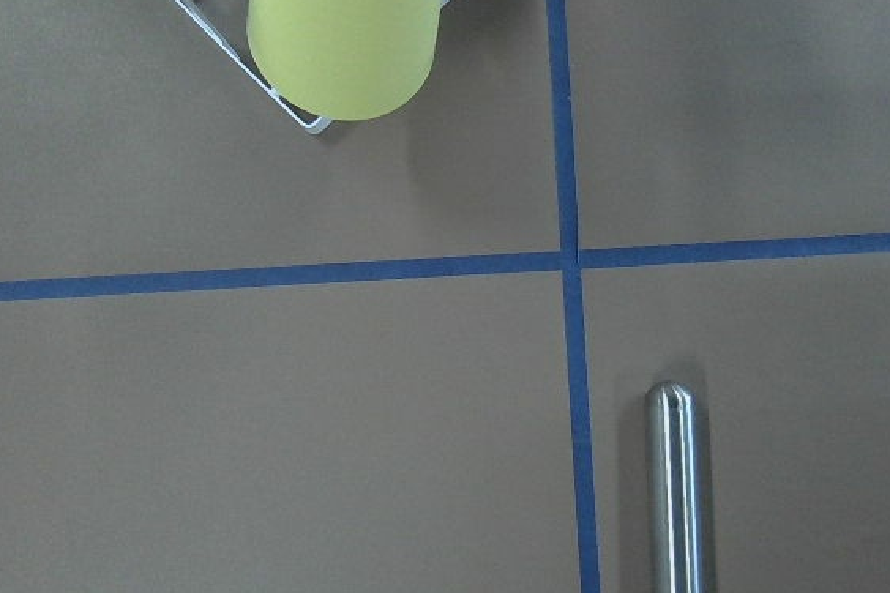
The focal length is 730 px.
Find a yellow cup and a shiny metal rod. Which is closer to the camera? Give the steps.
Yellow cup: pixel (344, 7), depth ~ 23.4 cm
Shiny metal rod: pixel (674, 447), depth ~ 37.0 cm
Depths: 23.4 < 37.0
Closer: yellow cup
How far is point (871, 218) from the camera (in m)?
0.377
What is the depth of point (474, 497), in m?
0.373
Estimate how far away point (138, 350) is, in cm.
37.4
